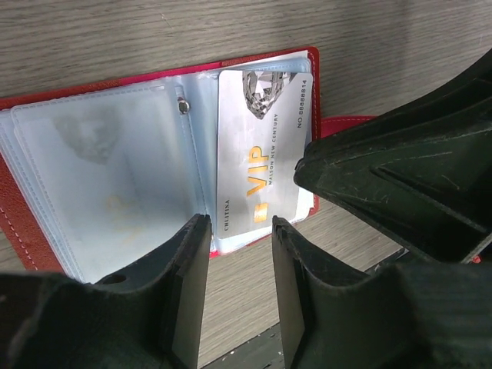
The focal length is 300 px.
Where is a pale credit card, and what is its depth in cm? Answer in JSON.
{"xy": [264, 105], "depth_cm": 14.7}
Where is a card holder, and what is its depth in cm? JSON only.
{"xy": [113, 167], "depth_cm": 12.5}
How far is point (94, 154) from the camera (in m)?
0.120
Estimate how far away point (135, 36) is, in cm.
11.8
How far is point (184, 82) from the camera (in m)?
0.130
